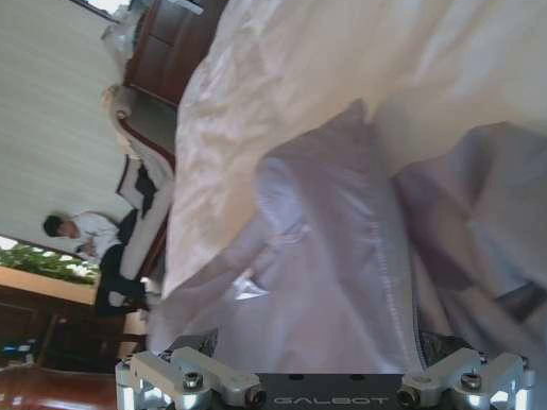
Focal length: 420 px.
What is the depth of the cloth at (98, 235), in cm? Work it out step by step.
Physical size ≈ 37.1 cm
Endpoints: (79, 239), (117, 233)
Apparent size = √((117 - 79)² + (239 - 233)²) = 38 px
Depth = focal length · physical size / apparent size = 420 · 37.1 / 38 = 410.1 cm
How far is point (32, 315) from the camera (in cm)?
458.1
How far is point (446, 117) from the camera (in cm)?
31.1
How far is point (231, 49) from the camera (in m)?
1.110
